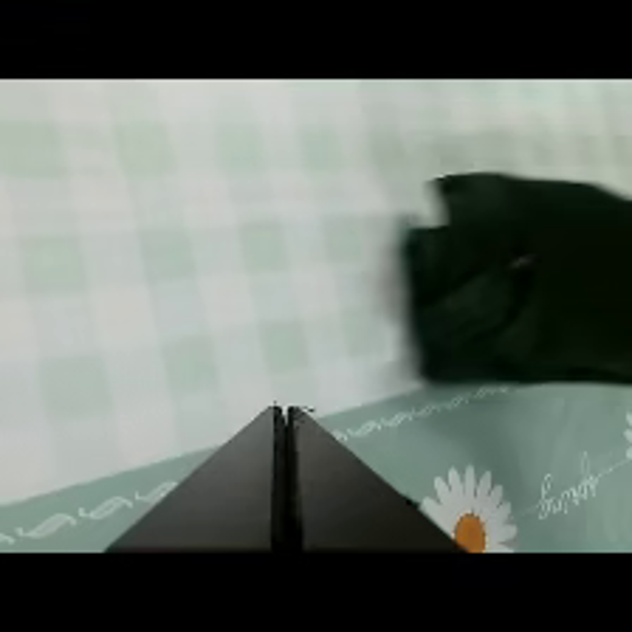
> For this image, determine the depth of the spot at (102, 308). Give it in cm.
43.4 cm
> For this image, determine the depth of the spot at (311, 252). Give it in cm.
53.6 cm
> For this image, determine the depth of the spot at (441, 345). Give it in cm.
56.6 cm
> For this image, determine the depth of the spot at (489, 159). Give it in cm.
68.4 cm
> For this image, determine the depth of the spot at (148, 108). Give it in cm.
48.7 cm
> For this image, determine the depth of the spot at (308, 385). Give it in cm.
50.9 cm
